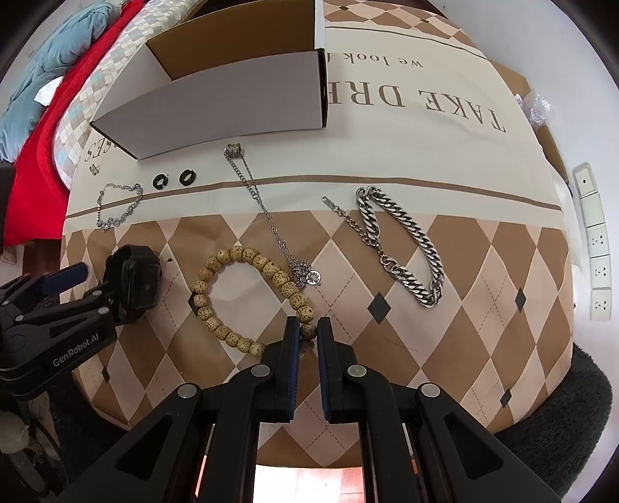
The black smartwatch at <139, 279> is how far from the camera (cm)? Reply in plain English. The black smartwatch at <139, 279> lies at roughly 13.2 centimeters from the camera.
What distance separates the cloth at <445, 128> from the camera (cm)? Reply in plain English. Looking through the camera, the cloth at <445, 128> is about 15.1 centimeters away.
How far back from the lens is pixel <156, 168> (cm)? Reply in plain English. Pixel <156, 168> has a depth from the camera of 16.8 centimeters.
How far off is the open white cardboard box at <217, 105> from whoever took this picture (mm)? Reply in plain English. The open white cardboard box at <217, 105> is at a depth of 124 millimeters.
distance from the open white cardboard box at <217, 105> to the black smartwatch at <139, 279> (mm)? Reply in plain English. A straight line from the open white cardboard box at <217, 105> to the black smartwatch at <139, 279> would be 128 millimeters long.
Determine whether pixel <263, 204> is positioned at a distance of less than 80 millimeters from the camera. nope
